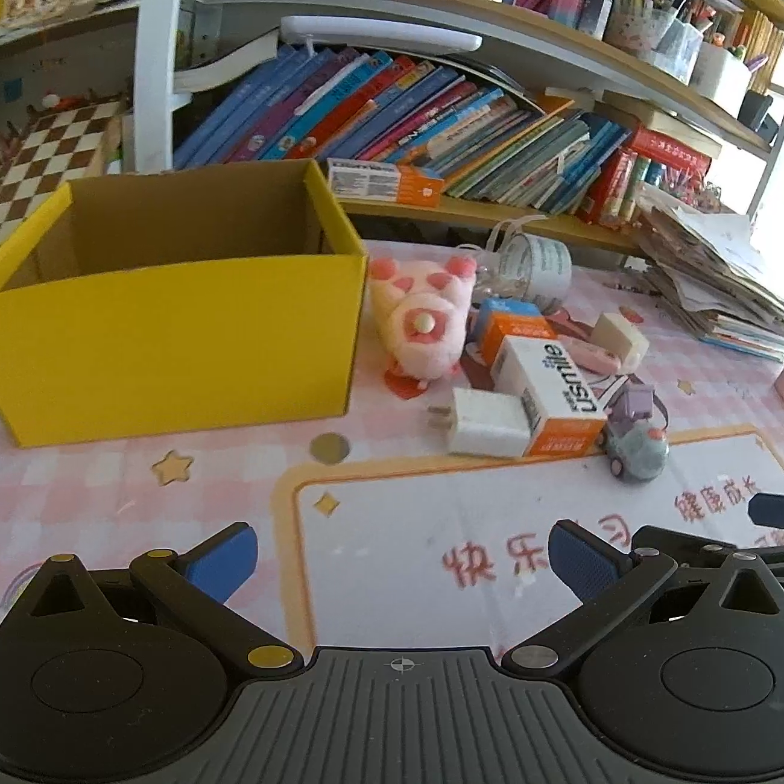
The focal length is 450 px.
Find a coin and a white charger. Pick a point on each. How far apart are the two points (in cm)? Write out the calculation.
Coin: at (329, 448), depth ≈ 28.4 cm
White charger: at (485, 423), depth ≈ 28.9 cm
Difference across the image ≈ 10.1 cm
Depth difference = 28.9 - 28.4 = 0.5 cm
Straight-line distance = √(difference across the image² + depth difference²) = √(10.1² + 0.5²) = 10.1 cm
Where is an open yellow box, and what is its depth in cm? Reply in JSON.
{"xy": [162, 337], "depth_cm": 21.6}
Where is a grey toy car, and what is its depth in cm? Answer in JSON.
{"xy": [638, 439], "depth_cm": 29.8}
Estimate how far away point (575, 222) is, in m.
0.647
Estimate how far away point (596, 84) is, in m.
0.584
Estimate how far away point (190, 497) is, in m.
0.238
